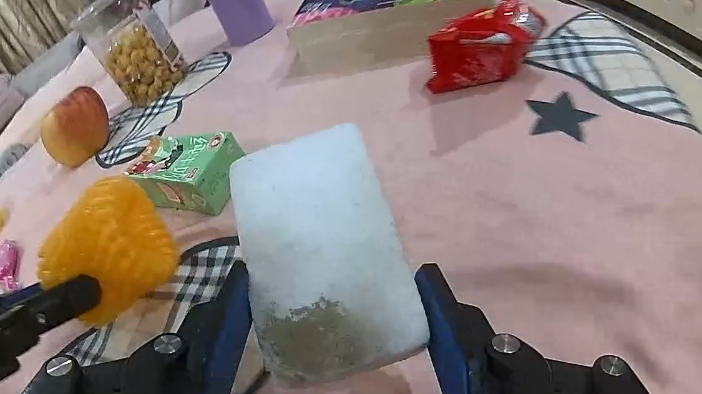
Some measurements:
**Suppose a pointer is wrongly resting on the red crumpled wrapper instead of the white foam block at (319, 236). To fix it, should it slide left or right in the picture?**
Left.

**Cutting the photo along a vertical line between the white foam block at (319, 236) and the red crumpled wrapper, which half, left or right, would the white foam block at (319, 236) end up in?**
Left.

**If the white foam block at (319, 236) and the thick book swapped places, would the white foam block at (319, 236) end up closer to the camera than it is now?**
No.

